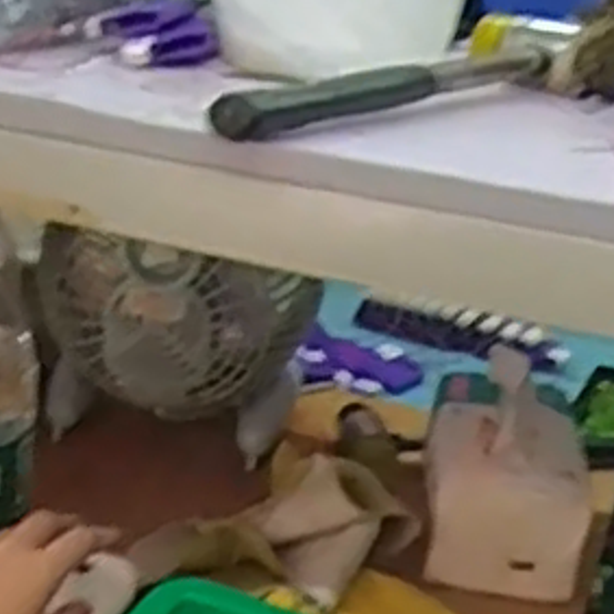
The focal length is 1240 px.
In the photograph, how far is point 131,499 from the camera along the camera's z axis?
2.787ft

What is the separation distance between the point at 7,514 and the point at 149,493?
0.664 ft

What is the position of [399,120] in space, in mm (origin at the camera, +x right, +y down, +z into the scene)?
(44, -91, 612)

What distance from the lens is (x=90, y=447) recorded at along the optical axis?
0.915 meters

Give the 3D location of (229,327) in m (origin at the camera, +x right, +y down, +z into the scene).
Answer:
(-0.054, 0.014, 0.871)

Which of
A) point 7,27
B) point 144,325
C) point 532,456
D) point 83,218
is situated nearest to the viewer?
point 83,218

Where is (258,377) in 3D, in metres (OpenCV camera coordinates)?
(-0.037, 0.053, 0.923)

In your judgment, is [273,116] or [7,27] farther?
[7,27]

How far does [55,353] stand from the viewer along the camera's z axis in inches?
38.79

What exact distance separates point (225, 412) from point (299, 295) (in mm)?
110

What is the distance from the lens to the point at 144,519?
0.824 meters

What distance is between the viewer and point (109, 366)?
2.944ft

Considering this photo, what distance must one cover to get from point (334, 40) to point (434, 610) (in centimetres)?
32.7

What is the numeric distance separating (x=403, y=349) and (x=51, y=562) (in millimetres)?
703

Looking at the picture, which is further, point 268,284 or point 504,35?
point 268,284

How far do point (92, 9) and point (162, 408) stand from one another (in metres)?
0.305

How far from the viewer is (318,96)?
1.920ft

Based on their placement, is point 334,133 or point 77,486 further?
point 77,486

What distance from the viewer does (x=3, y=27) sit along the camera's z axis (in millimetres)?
695

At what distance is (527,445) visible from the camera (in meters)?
0.783

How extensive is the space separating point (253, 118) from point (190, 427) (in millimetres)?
438

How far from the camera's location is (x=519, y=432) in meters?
0.769

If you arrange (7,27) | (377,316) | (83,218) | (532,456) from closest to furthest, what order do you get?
(83,218), (7,27), (532,456), (377,316)
